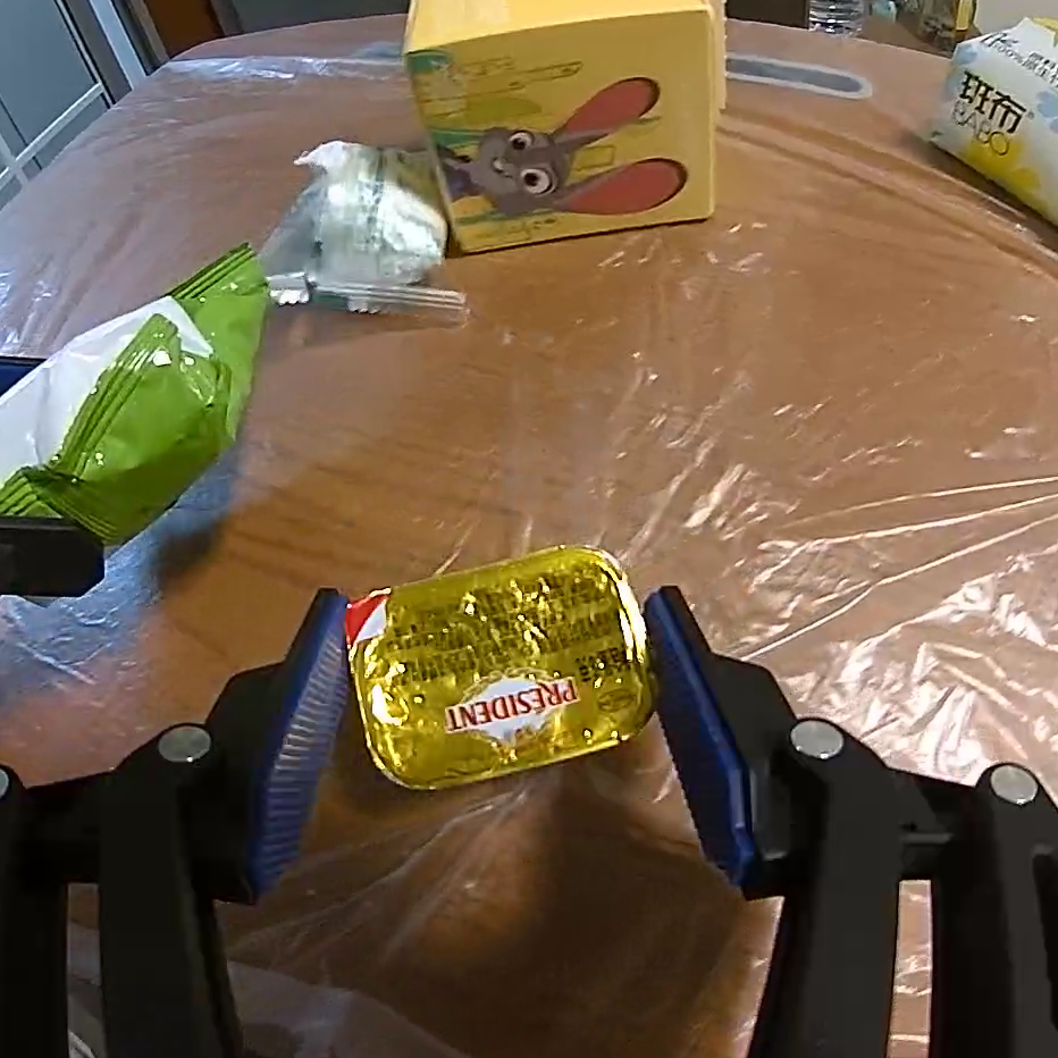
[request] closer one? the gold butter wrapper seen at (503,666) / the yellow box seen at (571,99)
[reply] the gold butter wrapper
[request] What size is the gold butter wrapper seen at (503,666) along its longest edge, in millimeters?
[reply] about 49 millimeters
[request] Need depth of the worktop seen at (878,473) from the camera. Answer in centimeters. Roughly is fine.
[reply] about 15 centimeters
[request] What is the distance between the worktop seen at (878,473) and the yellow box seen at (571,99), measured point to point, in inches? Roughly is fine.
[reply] about 5 inches
